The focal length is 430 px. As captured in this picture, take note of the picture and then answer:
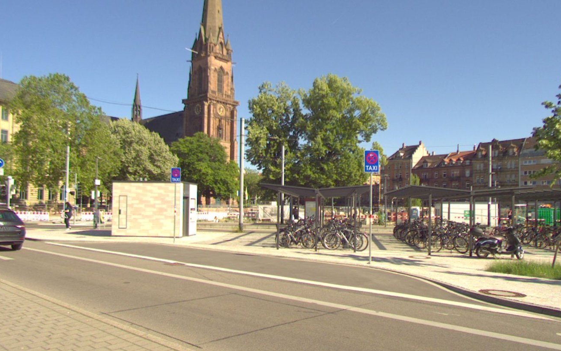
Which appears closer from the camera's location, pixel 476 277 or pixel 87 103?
pixel 476 277

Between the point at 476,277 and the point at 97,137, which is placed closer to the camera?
the point at 476,277

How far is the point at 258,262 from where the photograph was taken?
12620 mm

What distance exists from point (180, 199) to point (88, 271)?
464 inches

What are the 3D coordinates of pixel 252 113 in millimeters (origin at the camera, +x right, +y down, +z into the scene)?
(-4088, -8623, 62539)

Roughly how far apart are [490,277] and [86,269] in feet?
32.3

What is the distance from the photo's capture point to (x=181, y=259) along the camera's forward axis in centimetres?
1336

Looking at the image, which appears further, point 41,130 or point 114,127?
point 114,127

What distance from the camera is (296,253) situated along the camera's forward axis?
16.0m

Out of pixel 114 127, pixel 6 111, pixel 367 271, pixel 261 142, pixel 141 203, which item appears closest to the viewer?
pixel 367 271

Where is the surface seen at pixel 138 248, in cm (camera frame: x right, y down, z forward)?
(-559, 280, 1690)

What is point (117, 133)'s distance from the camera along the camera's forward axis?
72900 millimetres

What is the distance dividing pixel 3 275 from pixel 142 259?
428 centimetres

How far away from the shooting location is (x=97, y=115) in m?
67.6

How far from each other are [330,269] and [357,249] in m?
6.21

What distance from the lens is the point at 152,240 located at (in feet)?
69.7

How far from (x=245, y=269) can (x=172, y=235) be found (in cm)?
1164

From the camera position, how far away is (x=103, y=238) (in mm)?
22767

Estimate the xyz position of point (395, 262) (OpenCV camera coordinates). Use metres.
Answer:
(3.63, 2.67, 13.43)

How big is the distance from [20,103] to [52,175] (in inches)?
531

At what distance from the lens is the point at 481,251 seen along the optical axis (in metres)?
15.2

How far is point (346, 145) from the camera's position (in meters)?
58.6

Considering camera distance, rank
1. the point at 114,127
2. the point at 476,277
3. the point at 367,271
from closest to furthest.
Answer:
the point at 476,277 → the point at 367,271 → the point at 114,127
